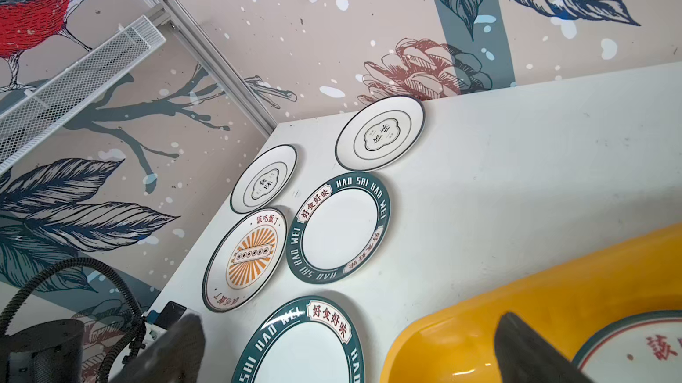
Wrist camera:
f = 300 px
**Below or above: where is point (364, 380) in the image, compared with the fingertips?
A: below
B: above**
A

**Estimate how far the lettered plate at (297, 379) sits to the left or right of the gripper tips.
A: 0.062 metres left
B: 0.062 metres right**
A

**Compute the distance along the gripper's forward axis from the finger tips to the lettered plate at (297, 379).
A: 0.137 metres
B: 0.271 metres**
A

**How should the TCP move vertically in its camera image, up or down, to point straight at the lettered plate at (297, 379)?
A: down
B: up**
A

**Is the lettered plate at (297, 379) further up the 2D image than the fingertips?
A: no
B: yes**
A

